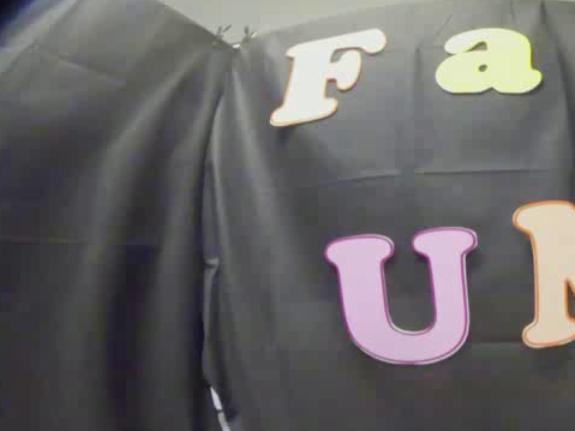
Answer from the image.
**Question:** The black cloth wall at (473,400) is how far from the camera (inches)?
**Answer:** The depth is 24.9 in.

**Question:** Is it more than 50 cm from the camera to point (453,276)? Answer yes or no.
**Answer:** Yes.

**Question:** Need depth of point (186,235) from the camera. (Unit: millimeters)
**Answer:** Depth: 896 mm.

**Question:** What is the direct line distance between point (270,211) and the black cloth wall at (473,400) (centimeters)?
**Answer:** My estimate is 63.8 cm.

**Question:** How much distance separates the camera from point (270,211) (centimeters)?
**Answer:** 89.8 cm from the camera.

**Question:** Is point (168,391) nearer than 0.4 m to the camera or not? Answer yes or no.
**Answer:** No.

